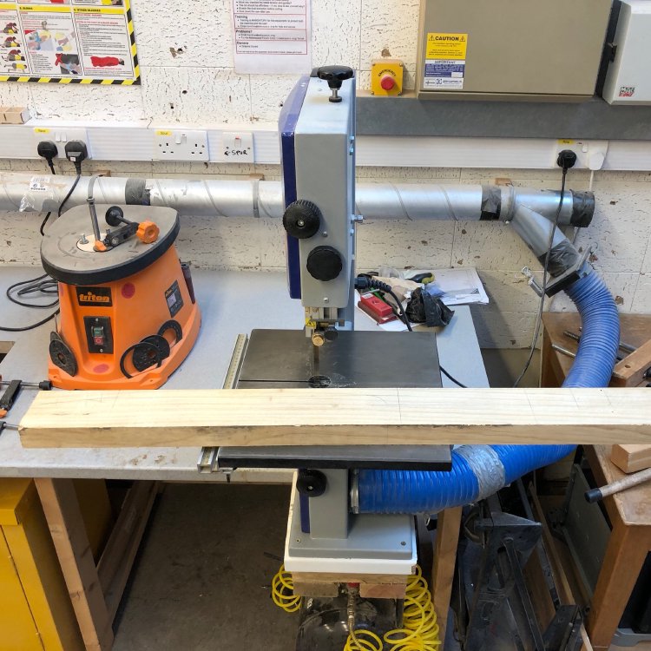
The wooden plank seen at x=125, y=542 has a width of 0.3 ft.
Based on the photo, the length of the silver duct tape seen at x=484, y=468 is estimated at 0.3 ft.
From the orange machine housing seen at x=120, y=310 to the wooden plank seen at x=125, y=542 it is 2.8 ft.
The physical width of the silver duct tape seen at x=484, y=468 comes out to 0.2 ft.
